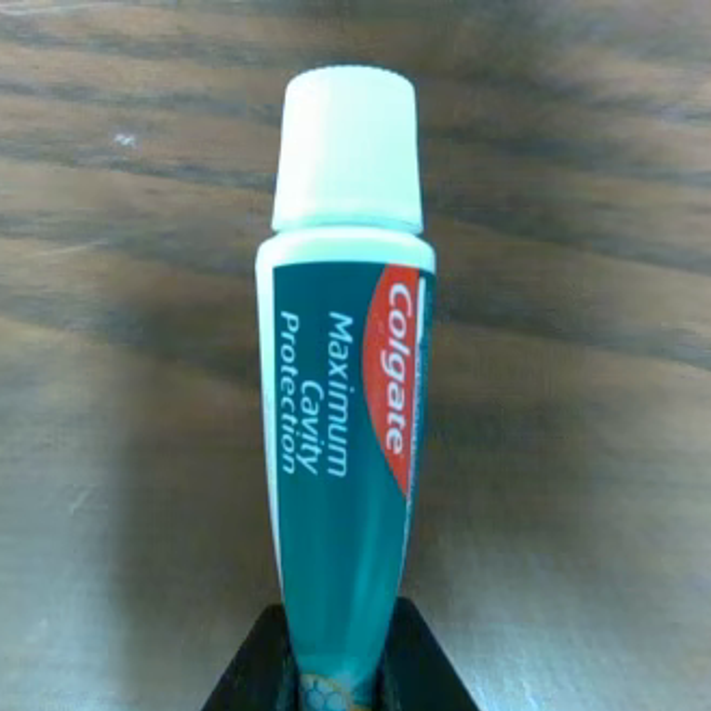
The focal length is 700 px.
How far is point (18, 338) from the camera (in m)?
0.116
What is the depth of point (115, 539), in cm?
11.6
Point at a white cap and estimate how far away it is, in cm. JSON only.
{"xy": [346, 165], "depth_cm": 8.1}
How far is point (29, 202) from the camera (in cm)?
11.6
